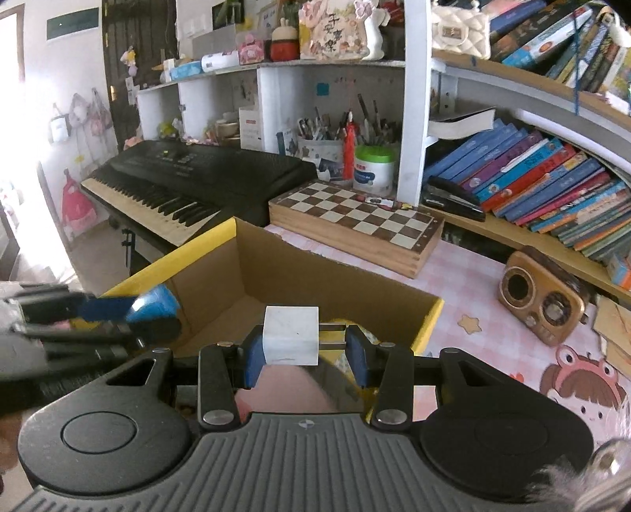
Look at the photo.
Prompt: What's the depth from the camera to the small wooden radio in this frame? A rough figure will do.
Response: The camera is 284 millimeters from the small wooden radio.

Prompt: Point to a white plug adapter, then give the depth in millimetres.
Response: 292,335, 127 millimeters

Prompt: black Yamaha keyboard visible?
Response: yes

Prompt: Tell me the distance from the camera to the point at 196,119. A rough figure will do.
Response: The camera is 931 millimeters from the point at 196,119.

